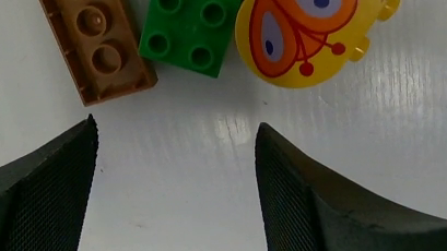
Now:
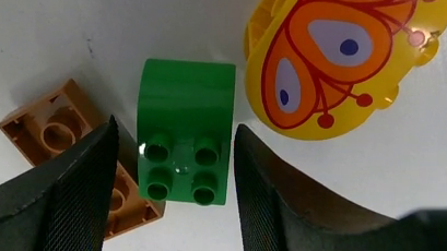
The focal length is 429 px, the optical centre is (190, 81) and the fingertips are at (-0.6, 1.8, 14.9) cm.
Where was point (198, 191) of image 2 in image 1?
[197, 50]
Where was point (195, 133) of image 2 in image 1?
out of view
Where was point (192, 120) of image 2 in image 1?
out of view
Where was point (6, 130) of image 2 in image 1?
out of view
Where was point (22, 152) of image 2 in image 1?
out of view
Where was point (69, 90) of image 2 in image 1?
out of view
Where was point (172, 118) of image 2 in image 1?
out of view
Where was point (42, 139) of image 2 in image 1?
out of view
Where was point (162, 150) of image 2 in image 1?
out of view
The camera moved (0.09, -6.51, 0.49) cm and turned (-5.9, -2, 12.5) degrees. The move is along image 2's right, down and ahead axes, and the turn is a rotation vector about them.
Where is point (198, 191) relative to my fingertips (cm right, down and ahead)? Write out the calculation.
Match in image 1: (197, 50)
Lens distortion: small
Corrected for the turn = (197, 50) rotated by (5.9, 2, -12.5) degrees = (200, 3)
Parallax in y = 3 - 191 = -188 px
Pixels from centre = 3 - 81 = -78 px
Depth = (focal length × move down - pixels from centre × move ahead) / parallax = (429 × (-6.51) - (-78) × 0.49) / (-188) = (-2792.79 - (-38.22)) / (-188) = -2754.57 / (-188) = 14.7 cm
Right of the camera = (x - centre x) × depth / focal length = (198 - 190) × 14.7 / 429 = 0.3 cm
Down from the camera = (y - centre y) × depth / focal length = (191 - 81) × 14.7 / 429 = 3.8 cm
From the fingertips = (right, down, depth) - fingertips = (0.3, 3.8, 14.7) - (-0.6, 1.8, 14.9) = (0.9, 2.0, -0.2) cm
Between the fingers? maybe
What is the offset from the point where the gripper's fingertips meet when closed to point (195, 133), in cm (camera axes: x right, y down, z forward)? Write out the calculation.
Match in image 1: out of view, so can't triangulate
Depth ≈ 14.2 cm
Right of the camera = (x - centre x) × depth / focal length = (195 - 190) × 14.2 / 429 = 0.2 cm
Down from the camera = (y - centre y) × depth / focal length = (133 - 81) × 14.2 / 429 = 1.7 cm
From the fingertips = (right, down, depth) - fingertips = (0.2, 1.7, 14.2) - (-0.6, 1.8, 14.9) = (0.8, -0.1, -0.7) cm
Between the fingers? yes
